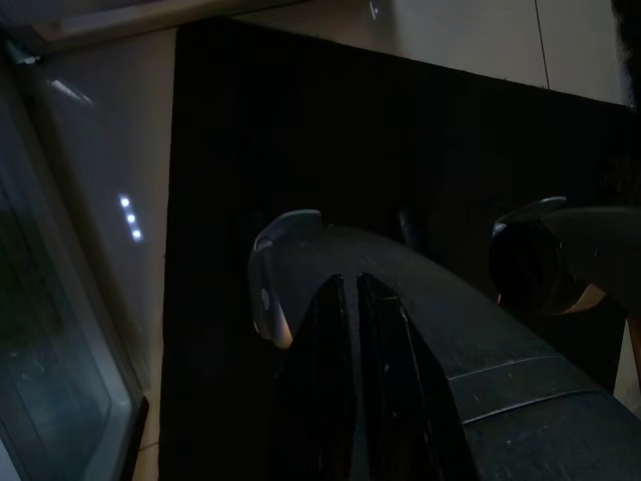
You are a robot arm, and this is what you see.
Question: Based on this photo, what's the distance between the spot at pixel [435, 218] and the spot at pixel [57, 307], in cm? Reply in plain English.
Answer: The spot at pixel [57, 307] lies at a distance from the spot at pixel [435, 218] of about 53.0 cm.

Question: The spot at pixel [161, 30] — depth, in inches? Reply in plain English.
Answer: The camera is separated from the spot at pixel [161, 30] by 20.6 in.

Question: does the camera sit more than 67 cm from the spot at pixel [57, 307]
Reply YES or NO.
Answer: NO.

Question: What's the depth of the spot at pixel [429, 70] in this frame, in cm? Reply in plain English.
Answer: The distance from the camera to the spot at pixel [429, 70] is 65.6 cm.

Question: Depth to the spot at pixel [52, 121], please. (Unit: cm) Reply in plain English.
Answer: Seen from the camera, the spot at pixel [52, 121] lies at a depth of 48.0 cm.

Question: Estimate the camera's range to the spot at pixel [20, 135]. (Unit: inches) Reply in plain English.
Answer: From the lens, the spot at pixel [20, 135] is about 17.9 in away.

